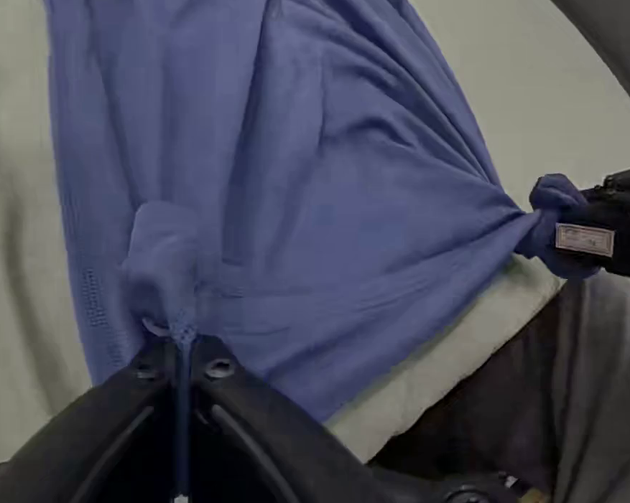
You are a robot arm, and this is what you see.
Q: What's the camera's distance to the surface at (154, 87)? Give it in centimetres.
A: 20.4 centimetres
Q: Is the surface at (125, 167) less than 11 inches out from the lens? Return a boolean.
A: true
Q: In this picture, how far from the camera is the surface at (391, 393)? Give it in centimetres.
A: 20.1 centimetres
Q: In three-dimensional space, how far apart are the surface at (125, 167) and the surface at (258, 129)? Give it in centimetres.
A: 8.0 centimetres
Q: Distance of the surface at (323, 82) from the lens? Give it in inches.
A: 10.0 inches
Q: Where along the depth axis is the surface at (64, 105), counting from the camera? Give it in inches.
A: 6.9 inches
